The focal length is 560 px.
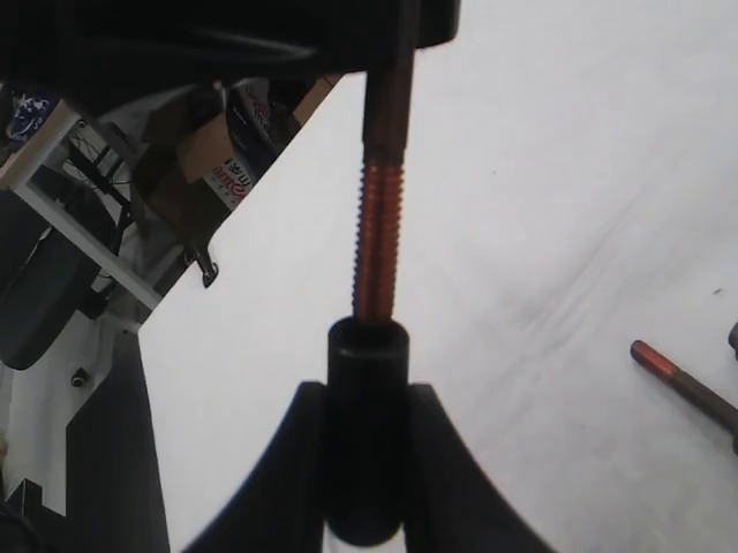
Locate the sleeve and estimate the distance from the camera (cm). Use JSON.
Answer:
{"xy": [366, 449], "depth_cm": 10.2}

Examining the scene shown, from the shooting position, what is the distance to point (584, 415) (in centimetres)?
25.0

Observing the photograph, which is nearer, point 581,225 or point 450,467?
point 450,467

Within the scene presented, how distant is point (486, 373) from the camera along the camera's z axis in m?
0.287

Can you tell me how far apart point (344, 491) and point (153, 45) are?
8.1cm

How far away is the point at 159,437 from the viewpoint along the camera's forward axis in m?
0.457

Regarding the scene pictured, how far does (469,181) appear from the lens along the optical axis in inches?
14.37

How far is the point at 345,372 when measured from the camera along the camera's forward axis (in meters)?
0.101

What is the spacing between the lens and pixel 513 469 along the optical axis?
0.258m

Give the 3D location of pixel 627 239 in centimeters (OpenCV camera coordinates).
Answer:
(12.0, -0.7, 27.2)

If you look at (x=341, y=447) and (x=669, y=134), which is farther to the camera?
(x=669, y=134)

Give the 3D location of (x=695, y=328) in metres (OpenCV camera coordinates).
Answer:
(0.132, 0.031, 0.236)

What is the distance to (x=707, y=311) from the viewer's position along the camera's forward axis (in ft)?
0.773

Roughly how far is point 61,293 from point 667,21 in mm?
1485

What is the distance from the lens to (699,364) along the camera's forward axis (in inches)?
9.03

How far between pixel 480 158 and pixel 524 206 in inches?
2.34

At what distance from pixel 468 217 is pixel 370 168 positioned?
0.847ft

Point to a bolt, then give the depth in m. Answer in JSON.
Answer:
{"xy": [378, 229], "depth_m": 0.101}

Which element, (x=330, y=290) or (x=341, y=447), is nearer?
(x=341, y=447)
